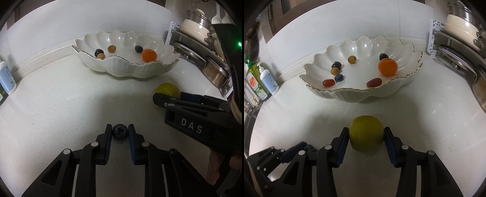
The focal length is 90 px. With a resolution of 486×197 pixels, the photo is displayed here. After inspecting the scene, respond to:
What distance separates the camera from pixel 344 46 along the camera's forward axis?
0.903 ft

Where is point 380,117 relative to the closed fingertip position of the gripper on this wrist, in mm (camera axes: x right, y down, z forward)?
(22, -15, 27)

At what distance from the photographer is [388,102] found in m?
0.173

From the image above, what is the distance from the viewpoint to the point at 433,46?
0.835 feet

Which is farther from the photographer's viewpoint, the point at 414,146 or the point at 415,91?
the point at 415,91

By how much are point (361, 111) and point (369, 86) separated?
51 mm

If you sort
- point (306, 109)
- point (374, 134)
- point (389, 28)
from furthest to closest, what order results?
point (389, 28) → point (306, 109) → point (374, 134)

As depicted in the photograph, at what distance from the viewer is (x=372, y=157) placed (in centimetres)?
11.7

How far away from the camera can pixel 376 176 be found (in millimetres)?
98

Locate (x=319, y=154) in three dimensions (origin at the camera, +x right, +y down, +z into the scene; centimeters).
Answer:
(-4.1, 4.3, 6.5)

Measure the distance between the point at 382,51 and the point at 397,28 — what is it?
141mm

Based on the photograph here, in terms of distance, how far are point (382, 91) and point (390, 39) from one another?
0.997 ft

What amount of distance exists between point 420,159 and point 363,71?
0.228 m

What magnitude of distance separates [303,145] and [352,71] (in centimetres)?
21.2

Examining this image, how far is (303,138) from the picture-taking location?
0.476 ft

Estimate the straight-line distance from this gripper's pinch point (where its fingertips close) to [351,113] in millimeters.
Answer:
52

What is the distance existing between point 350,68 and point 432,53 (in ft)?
1.139

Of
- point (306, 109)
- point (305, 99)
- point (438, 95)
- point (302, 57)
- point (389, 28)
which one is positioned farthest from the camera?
point (302, 57)

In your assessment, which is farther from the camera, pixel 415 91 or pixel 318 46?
pixel 318 46

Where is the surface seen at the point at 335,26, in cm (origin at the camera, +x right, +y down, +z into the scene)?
(-11.2, -27.7, 23.4)

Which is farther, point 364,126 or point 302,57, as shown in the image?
point 302,57

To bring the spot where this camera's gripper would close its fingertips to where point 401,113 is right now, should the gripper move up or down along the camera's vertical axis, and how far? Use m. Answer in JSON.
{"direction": "up", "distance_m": 0.020}

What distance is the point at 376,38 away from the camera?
0.866 ft

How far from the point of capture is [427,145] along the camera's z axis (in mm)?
113

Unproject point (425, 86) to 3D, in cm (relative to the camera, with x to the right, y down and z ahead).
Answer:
(13.9, -4.1, 18.7)

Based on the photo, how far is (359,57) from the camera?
0.933ft

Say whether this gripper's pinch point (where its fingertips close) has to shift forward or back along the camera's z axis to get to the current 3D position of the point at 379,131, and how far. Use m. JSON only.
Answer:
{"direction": "back", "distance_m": 0.028}
